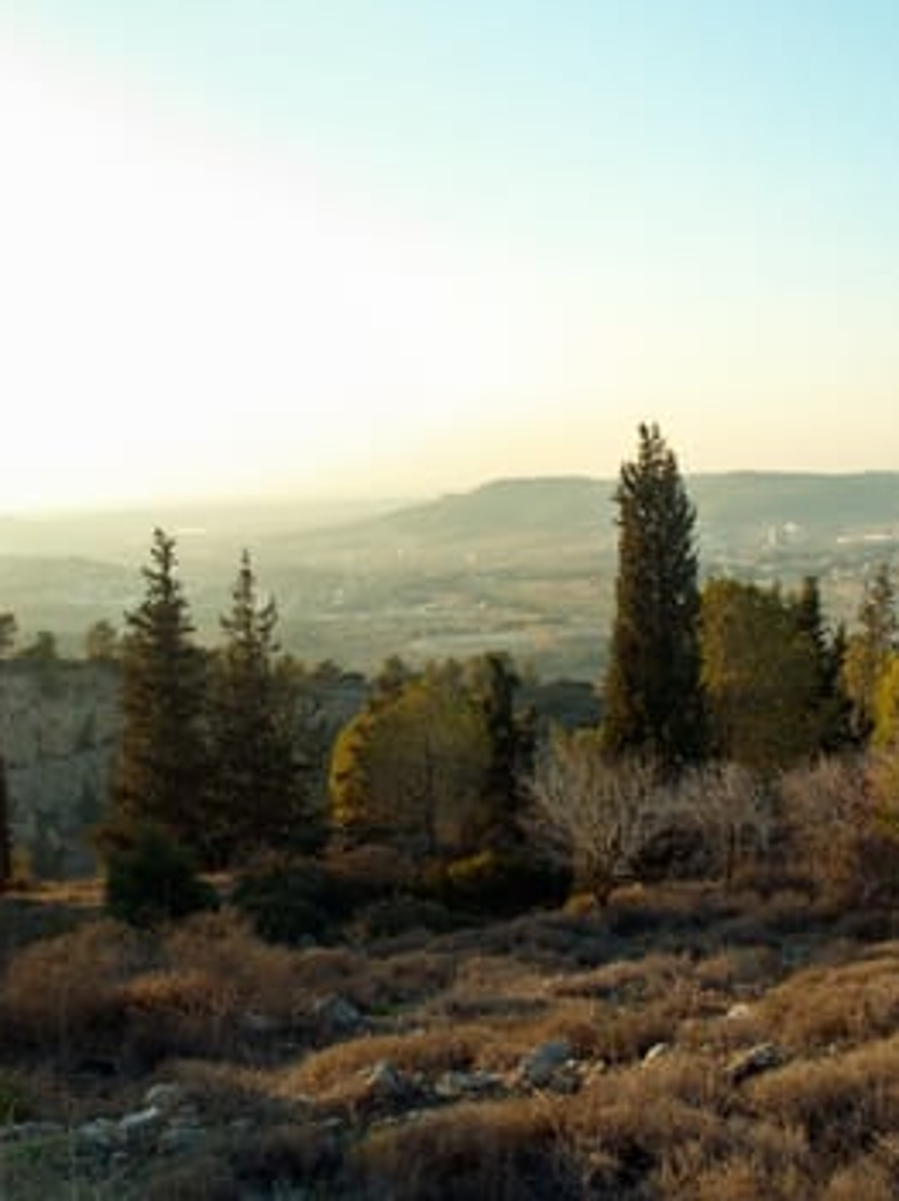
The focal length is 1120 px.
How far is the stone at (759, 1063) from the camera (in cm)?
722.3
